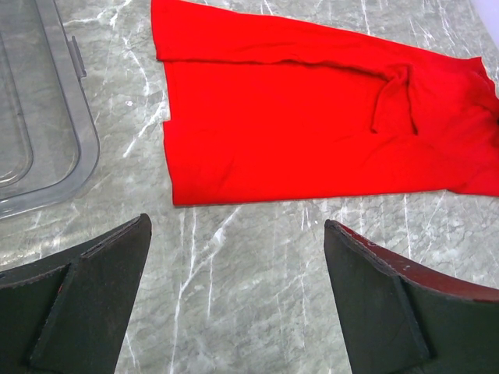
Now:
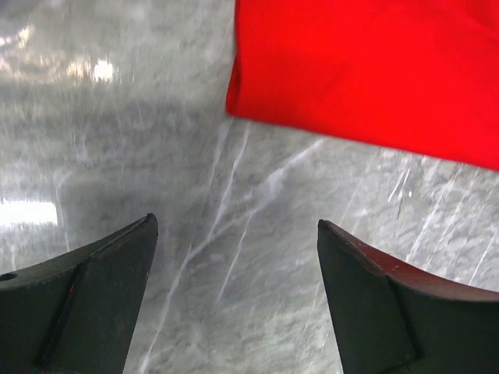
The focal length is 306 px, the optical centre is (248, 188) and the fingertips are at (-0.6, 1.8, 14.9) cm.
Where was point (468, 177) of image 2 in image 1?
[355, 201]
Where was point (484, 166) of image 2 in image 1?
[361, 192]
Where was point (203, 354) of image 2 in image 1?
[210, 361]
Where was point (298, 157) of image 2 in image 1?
[228, 219]
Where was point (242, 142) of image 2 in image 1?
[193, 219]
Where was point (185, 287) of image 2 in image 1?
[184, 310]
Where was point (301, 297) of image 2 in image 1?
[267, 306]
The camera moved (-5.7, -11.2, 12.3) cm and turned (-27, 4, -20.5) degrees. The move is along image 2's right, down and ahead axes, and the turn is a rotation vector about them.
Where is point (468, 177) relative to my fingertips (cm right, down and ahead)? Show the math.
In image 1: (355, 201)
Lens distortion: small
With the camera's turn undone = (355, 201) rotated by (27, -4, 20.5) degrees = (353, 90)
Parallax in x = 353 - 468 = -115 px
Pixels from centre = 353 - 248 = 105 px
Depth = (focal length * move right - pixels from centre * move ahead) / parallax = (306 * (-5.7) - 105 * 12.3) / (-115) = (-1744.2 - 1291.5) / (-115) = -3035.7 / (-115) = 26.4 cm
Right of the camera ≈ 19.3 cm
Down from the camera ≈ -1.0 cm
From the fingertips = (right, down, depth) - fingertips = (19.3, -1.0, 26.4) - (-0.6, 1.8, 14.9) = (19.9, -2.8, 11.5) cm
Between the fingers? no
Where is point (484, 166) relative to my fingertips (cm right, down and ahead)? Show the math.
In image 1: (361, 192)
Lens distortion: small
With the camera's turn undone = (361, 192) rotated by (27, -4, 20.5) degrees = (363, 83)
Parallax in x = 363 - 484 = -121 px
Pixels from centre = 363 - 248 = 115 px
Depth = (focal length * move right - pixels from centre * move ahead) / parallax = (306 * (-5.7) - 115 * 12.3) / (-121) = (-1744.2 - 1414.5) / (-121) = -3158.7 / (-121) = 26.1 cm
Right of the camera ≈ 20.5 cm
Down from the camera ≈ -2.0 cm
From the fingertips = (right, down, depth) - fingertips = (20.5, -2.0, 26.1) - (-0.6, 1.8, 14.9) = (21.1, -3.8, 11.2) cm
Between the fingers? no
